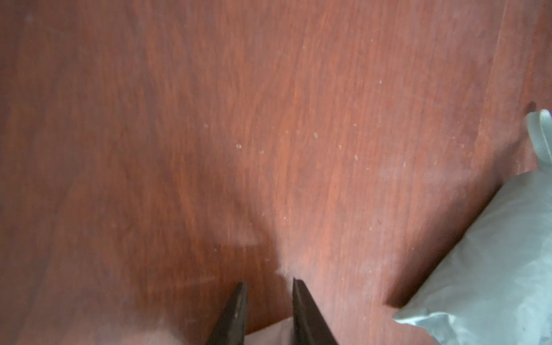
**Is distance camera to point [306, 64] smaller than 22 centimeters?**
yes

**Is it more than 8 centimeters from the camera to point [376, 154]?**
yes

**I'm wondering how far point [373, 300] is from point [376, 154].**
They're about 9.7 centimeters apart.

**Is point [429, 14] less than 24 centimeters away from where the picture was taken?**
yes

